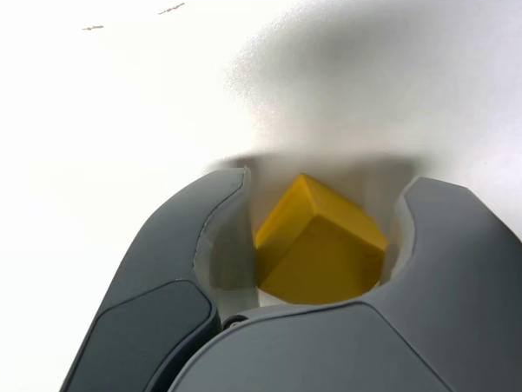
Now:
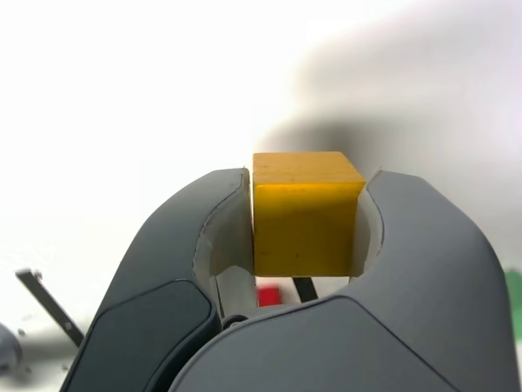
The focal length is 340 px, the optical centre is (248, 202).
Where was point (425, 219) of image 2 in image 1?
moved
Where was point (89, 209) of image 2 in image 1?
out of view
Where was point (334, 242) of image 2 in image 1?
moved
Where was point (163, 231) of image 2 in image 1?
on the gripper
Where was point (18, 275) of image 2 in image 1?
out of view
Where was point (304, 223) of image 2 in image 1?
moved
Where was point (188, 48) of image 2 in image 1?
out of view
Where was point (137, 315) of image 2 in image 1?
on the gripper
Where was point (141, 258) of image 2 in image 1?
on the gripper
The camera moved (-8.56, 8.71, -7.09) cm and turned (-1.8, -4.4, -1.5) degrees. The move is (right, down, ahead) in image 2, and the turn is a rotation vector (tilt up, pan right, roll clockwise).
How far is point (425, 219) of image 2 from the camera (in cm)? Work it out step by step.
Match in image 1: it moved, so can't triangulate
Depth ≈ 7.9 cm
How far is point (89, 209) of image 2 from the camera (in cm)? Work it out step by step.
Match in image 1: out of view, so can't triangulate
Depth ≈ 30.3 cm
